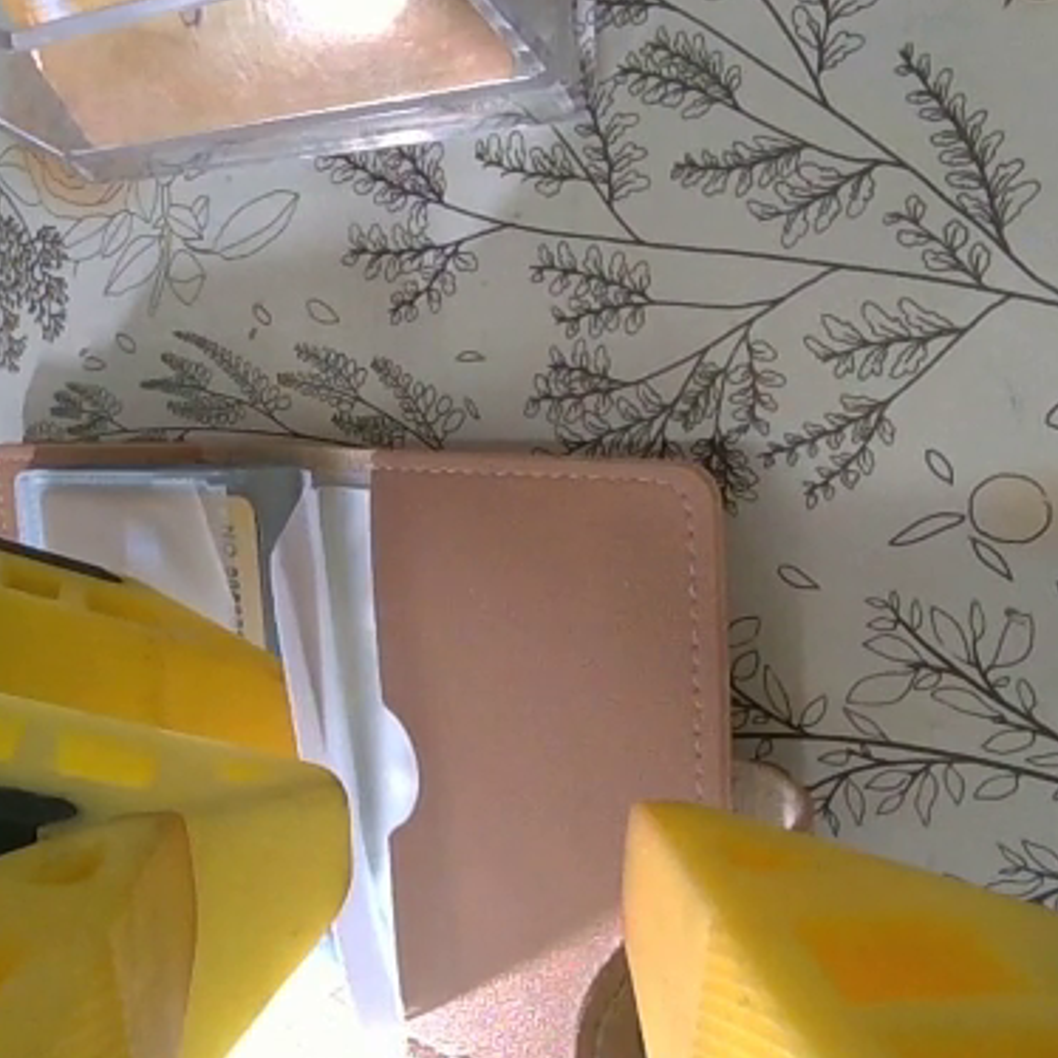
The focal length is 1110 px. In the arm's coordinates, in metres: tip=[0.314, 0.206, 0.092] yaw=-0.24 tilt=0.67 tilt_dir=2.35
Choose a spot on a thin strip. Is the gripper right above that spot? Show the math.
Thin strip: at (222, 570)
Going straight down, the gripper lands at: (686, 655)
Offset right in the picture ≈ -0.080 m
Offset up in the picture ≈ 0.004 m
Picture right, in the arm's axes = (cos(yaw), sin(yaw)) = (cos(-0.24), sin(-0.24)) = (0.971, -0.238)
Picture up, in the arm's axes = (-sin(yaw), cos(yaw)) = (0.238, 0.971)
Move = offset right × picture right + offset up × picture up = -0.080 × (0.971, -0.238) + 0.004 × (0.238, 0.971) = (-0.077, 0.023) m
Target = tip + move = (0.314, 0.206) + (-0.077, 0.023) = (0.237, 0.229) m
Distance to move = √((-0.077)² + 0.023²) = 0.080 m
Lined up (within 0.02 m)? 0.080 ≥ 0.02, so no
